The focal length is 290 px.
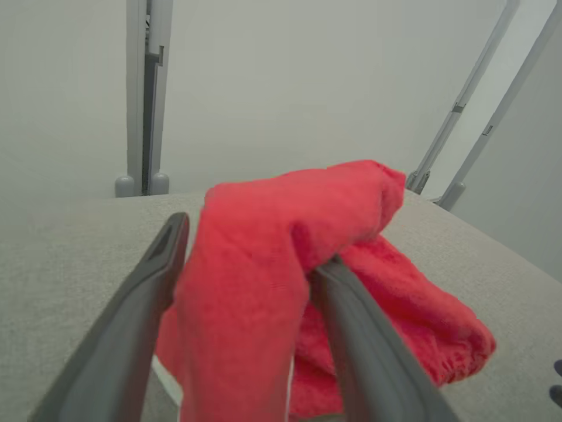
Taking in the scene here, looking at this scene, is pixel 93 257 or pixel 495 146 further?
pixel 495 146

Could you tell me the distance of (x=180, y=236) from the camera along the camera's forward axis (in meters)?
0.089

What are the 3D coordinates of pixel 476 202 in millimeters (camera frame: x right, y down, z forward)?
(711, -32, 1104)

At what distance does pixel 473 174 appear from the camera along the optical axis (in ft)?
3.585

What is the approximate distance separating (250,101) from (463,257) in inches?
19.79

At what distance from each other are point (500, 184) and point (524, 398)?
3.265 feet

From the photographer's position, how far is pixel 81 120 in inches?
18.83

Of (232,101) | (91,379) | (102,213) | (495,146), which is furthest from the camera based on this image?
(495,146)

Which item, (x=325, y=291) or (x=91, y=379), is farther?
(x=325, y=291)

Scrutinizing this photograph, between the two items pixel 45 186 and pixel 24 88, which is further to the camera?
pixel 45 186

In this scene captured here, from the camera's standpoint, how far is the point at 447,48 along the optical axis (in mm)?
870

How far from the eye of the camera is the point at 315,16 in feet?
2.020

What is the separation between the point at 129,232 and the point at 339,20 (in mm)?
659

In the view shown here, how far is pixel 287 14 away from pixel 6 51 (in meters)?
0.508

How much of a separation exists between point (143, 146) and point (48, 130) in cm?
17.2

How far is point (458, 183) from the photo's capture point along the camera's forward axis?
1127 mm

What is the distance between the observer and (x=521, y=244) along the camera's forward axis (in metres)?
1.008

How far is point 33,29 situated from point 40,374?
49.7 centimetres

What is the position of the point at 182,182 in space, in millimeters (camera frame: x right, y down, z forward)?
(-235, -69, 673)

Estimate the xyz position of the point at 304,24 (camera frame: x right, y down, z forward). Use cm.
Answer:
(5.1, -40.5, 61.3)

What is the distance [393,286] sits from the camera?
0.171 metres

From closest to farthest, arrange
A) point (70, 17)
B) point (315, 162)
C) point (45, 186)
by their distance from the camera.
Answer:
point (70, 17) < point (45, 186) < point (315, 162)

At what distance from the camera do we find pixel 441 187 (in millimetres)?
1170
